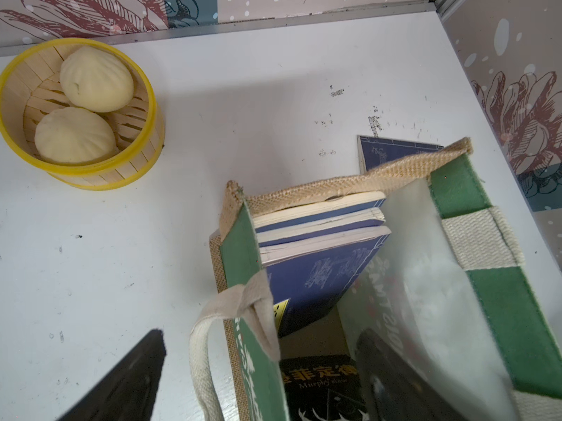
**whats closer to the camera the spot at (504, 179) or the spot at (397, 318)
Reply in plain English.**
Going with the spot at (397, 318).

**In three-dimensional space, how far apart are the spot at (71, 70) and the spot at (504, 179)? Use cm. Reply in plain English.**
They're about 75.5 cm apart.

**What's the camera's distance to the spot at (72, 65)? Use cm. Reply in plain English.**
Close to 24.1 cm.

